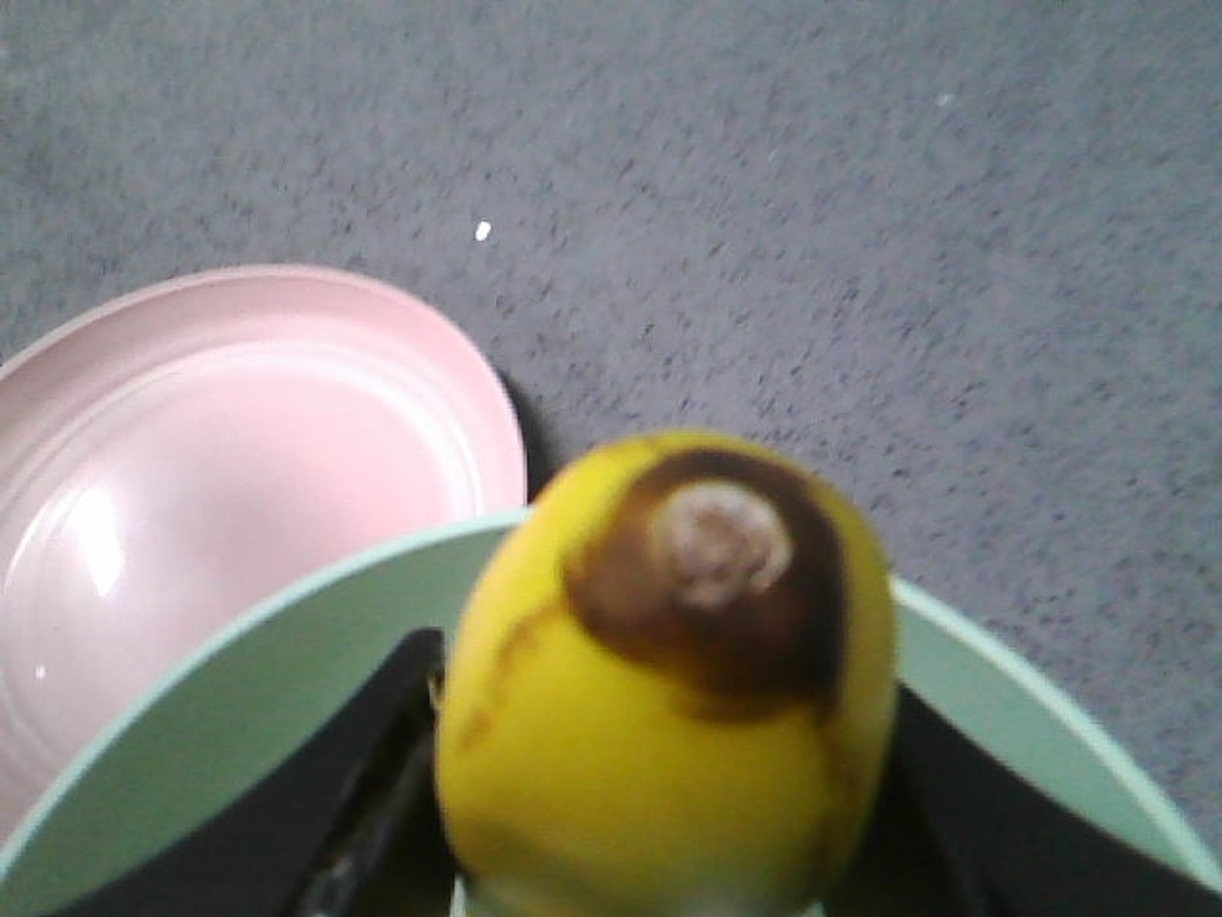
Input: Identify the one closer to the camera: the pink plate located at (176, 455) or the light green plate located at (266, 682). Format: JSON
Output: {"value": "light green plate"}
